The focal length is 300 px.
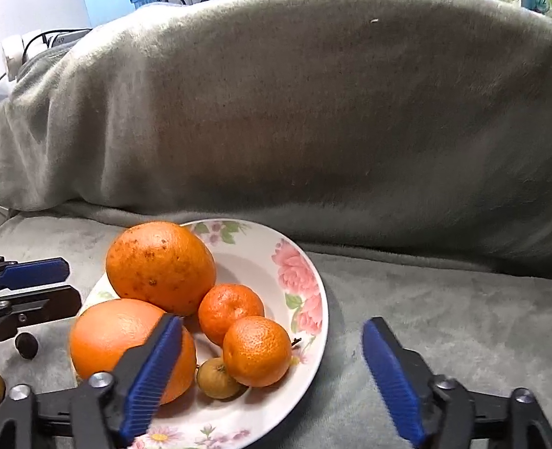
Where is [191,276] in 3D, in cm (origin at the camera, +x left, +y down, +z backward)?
(5.1, 3.1, -17.4)

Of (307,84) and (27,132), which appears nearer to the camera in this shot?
(307,84)

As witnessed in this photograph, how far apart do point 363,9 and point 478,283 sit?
201 mm

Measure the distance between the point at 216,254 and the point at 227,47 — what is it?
0.151 meters

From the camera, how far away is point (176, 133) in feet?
0.686

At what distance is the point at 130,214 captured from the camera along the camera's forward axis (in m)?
0.314

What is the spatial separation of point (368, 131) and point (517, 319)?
0.171m

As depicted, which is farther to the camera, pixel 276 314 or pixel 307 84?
pixel 276 314

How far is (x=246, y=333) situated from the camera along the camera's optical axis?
14.3cm

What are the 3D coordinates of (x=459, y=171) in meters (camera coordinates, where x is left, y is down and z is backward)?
(-0.117, -0.035, -0.165)

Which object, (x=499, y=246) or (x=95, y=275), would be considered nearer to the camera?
(x=499, y=246)

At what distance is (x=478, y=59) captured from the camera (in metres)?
0.118

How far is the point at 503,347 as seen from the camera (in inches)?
5.77

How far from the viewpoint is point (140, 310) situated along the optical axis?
146mm

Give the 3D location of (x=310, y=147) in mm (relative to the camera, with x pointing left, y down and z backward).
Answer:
(-23, -51, -194)

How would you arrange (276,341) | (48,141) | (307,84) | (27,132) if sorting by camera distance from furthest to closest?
1. (27,132)
2. (48,141)
3. (307,84)
4. (276,341)

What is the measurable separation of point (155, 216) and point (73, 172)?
0.377ft

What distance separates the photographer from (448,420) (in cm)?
5.1

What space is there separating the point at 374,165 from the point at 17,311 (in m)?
0.234

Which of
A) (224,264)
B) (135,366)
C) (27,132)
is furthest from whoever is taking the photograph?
(27,132)

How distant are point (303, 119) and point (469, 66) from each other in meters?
0.107

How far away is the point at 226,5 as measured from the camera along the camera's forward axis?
0.149 m

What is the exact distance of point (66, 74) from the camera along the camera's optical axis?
20.8 centimetres
